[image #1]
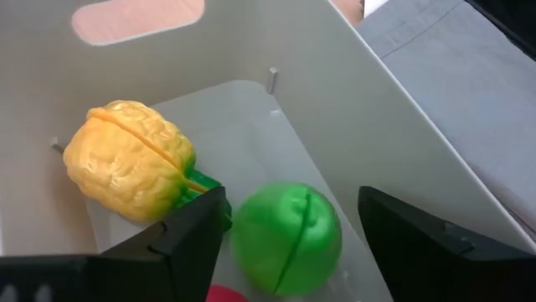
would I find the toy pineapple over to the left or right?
Left

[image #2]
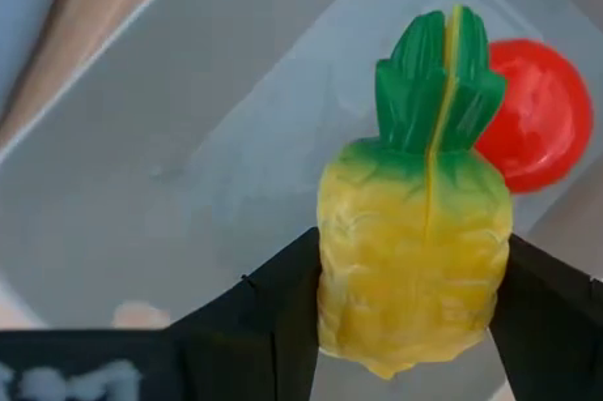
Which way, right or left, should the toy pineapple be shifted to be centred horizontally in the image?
Left

